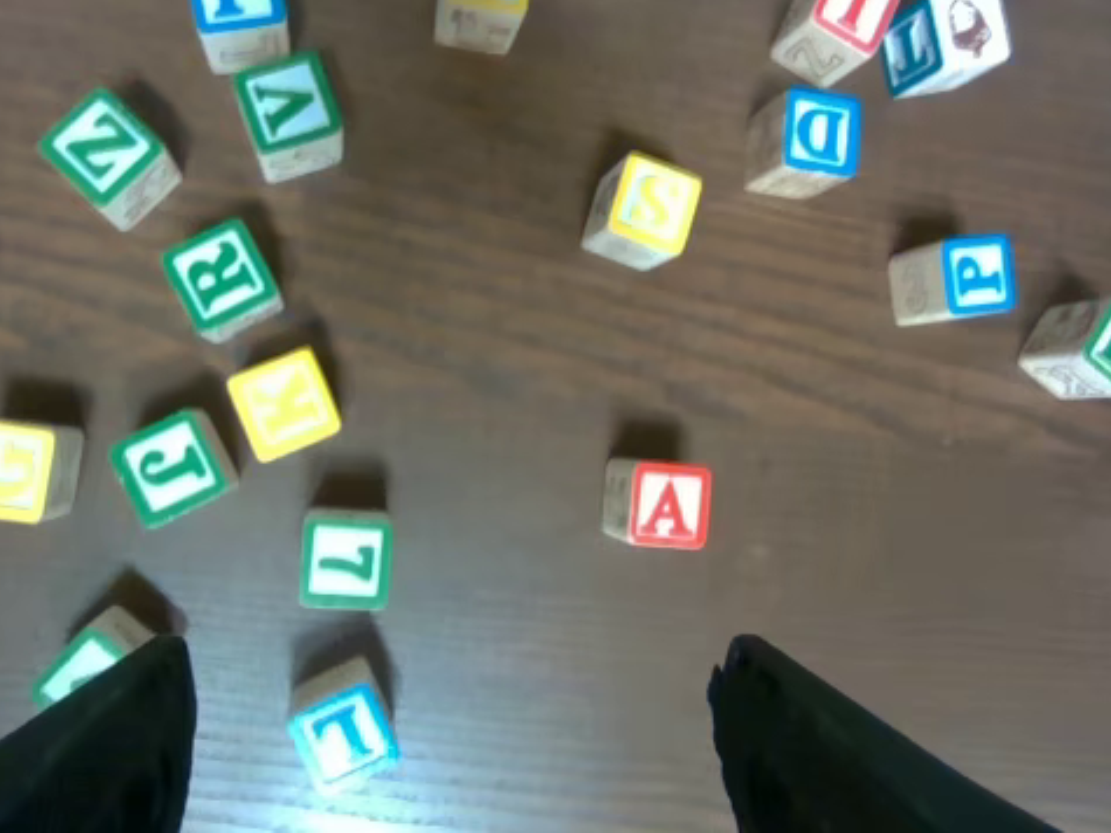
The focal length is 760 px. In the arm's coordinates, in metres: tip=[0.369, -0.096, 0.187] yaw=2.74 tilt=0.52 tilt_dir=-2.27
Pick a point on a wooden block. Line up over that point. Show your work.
Wooden block: pixel (286, 97)
Where the gripper would land: (364, 532)
Error right in the image ≈ -0.029 m
Error up in the image ≈ 0.146 m
Image right, in the arm's axes = (cos(yaw), sin(yaw)) = (cos(2.74), sin(2.74)) = (-0.920, 0.391)
Image up, in the arm's axes = (-sin(yaw), cos(yaw)) = (-0.391, -0.920)
Move = error right · image right + error up · image up = -0.029 · (-0.920, 0.391) + 0.146 · (-0.391, -0.920) = (-0.030, -0.146) m
Goal = tip + move = (0.369, -0.096) + (-0.030, -0.146) = (0.339, -0.242) m
Distance to move = √((-0.030)² + (-0.146)²) = 0.149 m
Lined up already (within 0.02 m)? 0.149 ≥ 0.02, so no
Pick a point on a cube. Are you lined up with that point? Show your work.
Cube: pixel (104, 150)
Where the gripper would land: (364, 532)
Error right in the image ≈ -0.087 m
Error up in the image ≈ 0.124 m
Image right, in the arm's axes = (cos(yaw), sin(yaw)) = (cos(2.74), sin(2.74)) = (-0.920, 0.391)
Image up, in the arm's axes = (-sin(yaw), cos(yaw)) = (-0.391, -0.920)
Move = error right · image right + error up · image up = -0.087 · (-0.920, 0.391) + 0.124 · (-0.391, -0.920) = (0.032, -0.148) m
Goal = tip + move = (0.369, -0.096) + (0.032, -0.148) = (0.401, -0.244) m
Distance to move = √(0.032² + (-0.148)²) = 0.151 m
Lined up (within 0.02 m)? 0.151 ≥ 0.02, so no
